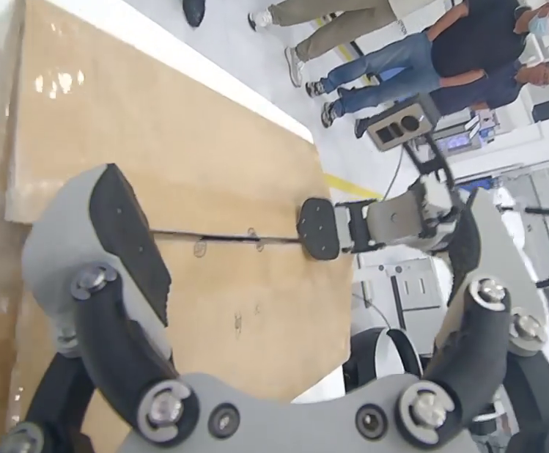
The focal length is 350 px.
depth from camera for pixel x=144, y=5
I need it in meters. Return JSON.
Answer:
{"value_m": 1.253}
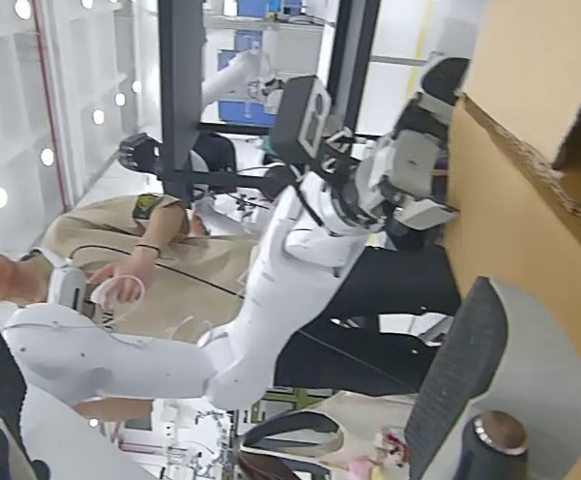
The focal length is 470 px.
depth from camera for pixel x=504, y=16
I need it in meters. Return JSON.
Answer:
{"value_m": 0.279}
